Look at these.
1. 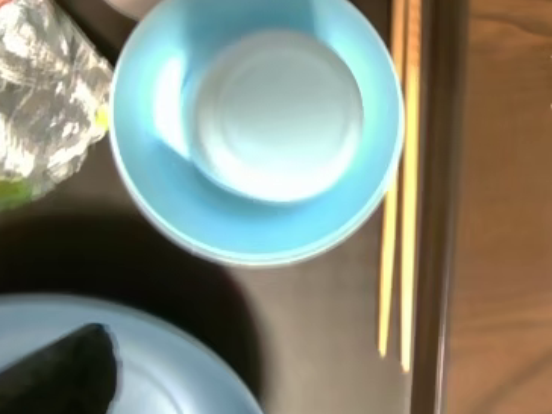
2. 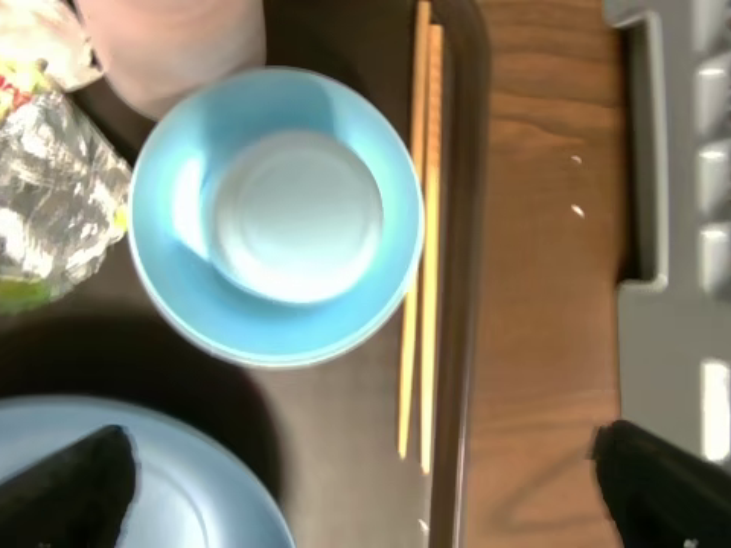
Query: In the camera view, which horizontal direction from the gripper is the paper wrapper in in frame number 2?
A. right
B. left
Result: B
